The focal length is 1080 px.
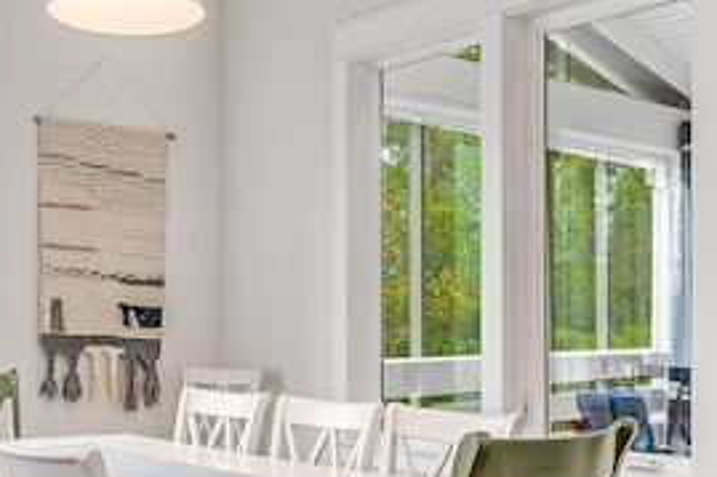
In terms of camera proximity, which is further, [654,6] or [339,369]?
[339,369]

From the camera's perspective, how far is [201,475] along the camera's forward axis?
2.73 meters

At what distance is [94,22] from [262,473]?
1332 millimetres

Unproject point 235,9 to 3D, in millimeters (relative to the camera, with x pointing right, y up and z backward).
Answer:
(-633, 1154, -5591)

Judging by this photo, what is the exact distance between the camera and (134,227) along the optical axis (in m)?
5.20

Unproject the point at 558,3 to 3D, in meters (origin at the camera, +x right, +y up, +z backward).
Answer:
(0.72, 0.85, -4.21)

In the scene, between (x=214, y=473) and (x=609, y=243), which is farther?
(x=609, y=243)

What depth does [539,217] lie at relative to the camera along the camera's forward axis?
4.35m

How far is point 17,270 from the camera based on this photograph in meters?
4.77

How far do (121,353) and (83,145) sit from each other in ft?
3.29

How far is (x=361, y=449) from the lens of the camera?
9.51 ft

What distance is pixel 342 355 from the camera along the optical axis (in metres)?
4.87

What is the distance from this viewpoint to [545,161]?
4.38 meters

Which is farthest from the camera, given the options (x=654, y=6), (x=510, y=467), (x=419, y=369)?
(x=419, y=369)

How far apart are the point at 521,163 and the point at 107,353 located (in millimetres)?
2119

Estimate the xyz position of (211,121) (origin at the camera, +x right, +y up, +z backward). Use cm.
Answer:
(-76, 60, -558)

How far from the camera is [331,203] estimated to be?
499 cm

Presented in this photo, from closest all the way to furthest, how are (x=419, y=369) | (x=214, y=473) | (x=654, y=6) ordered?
(x=214, y=473) < (x=654, y=6) < (x=419, y=369)

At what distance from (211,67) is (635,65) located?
2.31 meters

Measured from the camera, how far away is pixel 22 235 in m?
4.79

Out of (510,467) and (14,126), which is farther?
(14,126)

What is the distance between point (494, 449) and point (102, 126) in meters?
3.87

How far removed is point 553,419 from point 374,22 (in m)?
1.84
